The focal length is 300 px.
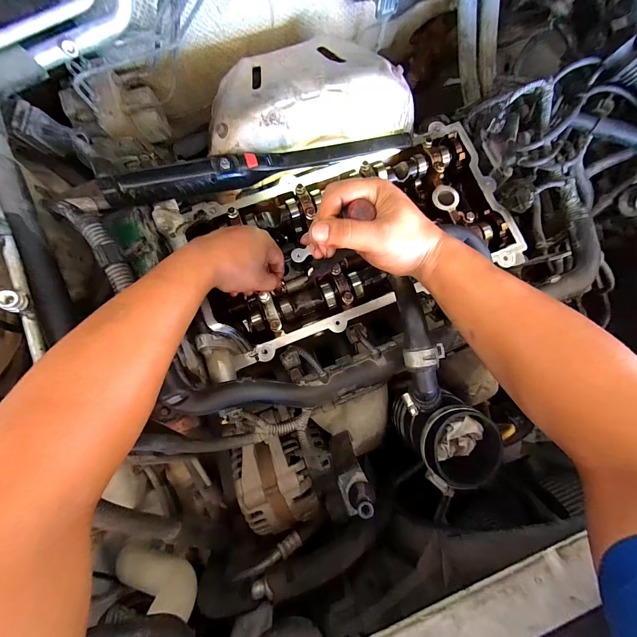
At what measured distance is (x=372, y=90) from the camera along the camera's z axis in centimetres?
36.5

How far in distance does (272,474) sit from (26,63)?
52.1 cm

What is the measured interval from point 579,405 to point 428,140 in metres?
0.362

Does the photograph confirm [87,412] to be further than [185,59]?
No

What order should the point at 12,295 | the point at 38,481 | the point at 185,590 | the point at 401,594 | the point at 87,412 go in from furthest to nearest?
the point at 401,594
the point at 185,590
the point at 12,295
the point at 87,412
the point at 38,481

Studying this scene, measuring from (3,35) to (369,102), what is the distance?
1.235ft

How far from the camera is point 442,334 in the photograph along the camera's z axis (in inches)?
13.05

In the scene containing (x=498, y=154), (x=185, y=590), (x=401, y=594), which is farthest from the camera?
(x=498, y=154)

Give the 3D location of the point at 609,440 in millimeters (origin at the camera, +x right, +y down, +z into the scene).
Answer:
(196, 82, 199)

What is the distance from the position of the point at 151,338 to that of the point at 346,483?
0.206 metres

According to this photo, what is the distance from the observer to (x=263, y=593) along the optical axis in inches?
13.81

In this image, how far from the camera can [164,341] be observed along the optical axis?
0.760 ft

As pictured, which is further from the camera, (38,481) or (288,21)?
(288,21)

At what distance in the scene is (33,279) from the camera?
0.275 m

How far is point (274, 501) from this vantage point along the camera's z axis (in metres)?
0.378

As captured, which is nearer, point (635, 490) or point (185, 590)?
point (635, 490)

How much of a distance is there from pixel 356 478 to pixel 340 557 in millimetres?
184

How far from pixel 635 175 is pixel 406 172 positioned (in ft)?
0.913

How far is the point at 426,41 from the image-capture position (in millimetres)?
621

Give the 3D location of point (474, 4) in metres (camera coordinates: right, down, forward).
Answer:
(0.223, -0.448, 0.422)

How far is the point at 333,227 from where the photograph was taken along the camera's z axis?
0.229 metres

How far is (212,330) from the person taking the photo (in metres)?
0.324

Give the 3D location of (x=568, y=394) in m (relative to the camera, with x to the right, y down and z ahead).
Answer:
(0.182, 0.055, 0.215)
